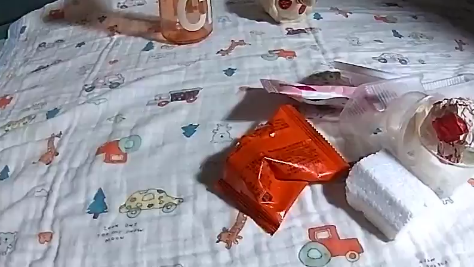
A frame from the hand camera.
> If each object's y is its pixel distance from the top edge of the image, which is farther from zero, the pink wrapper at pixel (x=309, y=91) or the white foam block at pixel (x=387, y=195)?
the white foam block
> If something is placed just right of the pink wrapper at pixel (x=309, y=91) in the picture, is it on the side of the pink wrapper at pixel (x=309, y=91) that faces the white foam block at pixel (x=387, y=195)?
yes
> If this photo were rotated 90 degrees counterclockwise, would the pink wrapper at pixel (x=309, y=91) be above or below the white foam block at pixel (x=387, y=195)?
below
